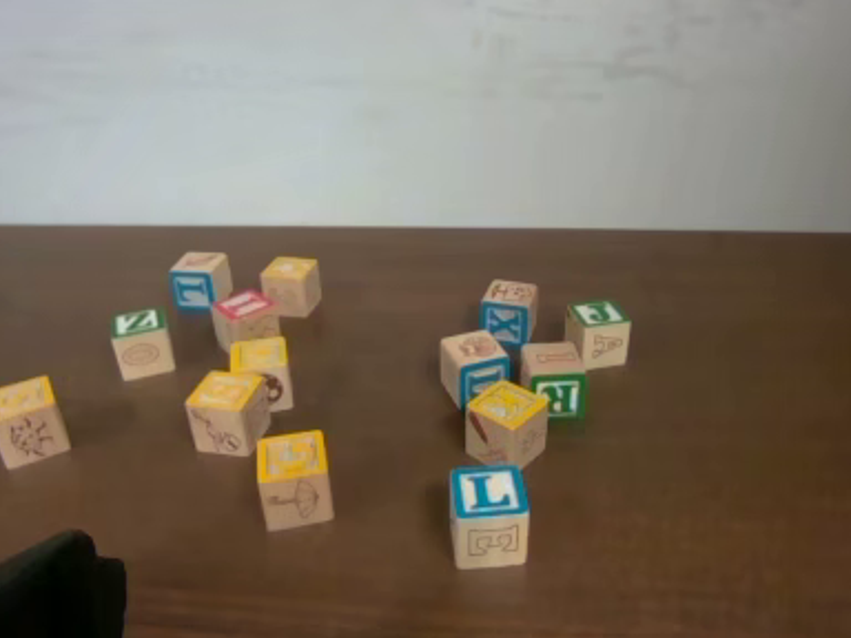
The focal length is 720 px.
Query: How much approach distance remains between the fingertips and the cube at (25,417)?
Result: 23.6 cm.
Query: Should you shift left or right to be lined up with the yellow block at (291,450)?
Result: Left.
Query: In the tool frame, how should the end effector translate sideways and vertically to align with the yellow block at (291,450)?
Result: Left: 7.7 cm, down: 12.5 cm.
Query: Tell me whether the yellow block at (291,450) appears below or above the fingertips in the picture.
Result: Above.
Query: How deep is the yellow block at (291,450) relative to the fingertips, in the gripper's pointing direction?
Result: 20.3 cm.
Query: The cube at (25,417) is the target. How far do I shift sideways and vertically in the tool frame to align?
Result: Left: 22.1 cm, down: 12.9 cm.
